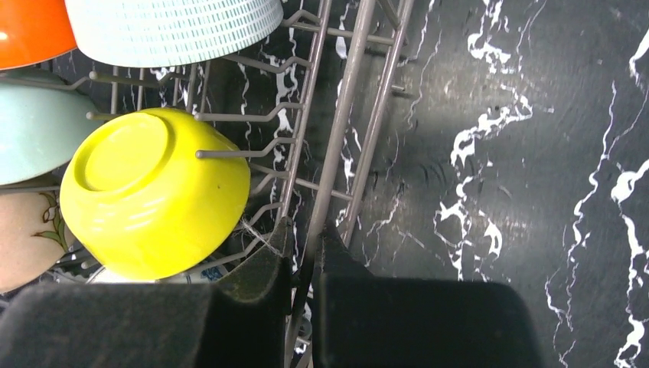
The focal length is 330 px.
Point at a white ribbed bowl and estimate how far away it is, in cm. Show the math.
Position in the image: (134, 34)
Opposite edges: (74, 33), (269, 33)
Apparent size = 269 - 74 = 195 px
Real size ~ 9.6 cm
Depth = focal length * real size / apparent size = 330 * 9.6 / 195 = 16.2 cm
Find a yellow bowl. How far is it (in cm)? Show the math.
Position in the image: (154, 201)
Opposite edges: (92, 253), (214, 130)
Apparent size = sqrt((214 - 92)**2 + (253 - 130)**2) = 173 px
Real size ~ 9.6 cm
Depth = focal length * real size / apparent size = 330 * 9.6 / 173 = 18.3 cm
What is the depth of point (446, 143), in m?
0.254
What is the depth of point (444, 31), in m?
0.239
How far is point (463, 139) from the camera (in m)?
0.250
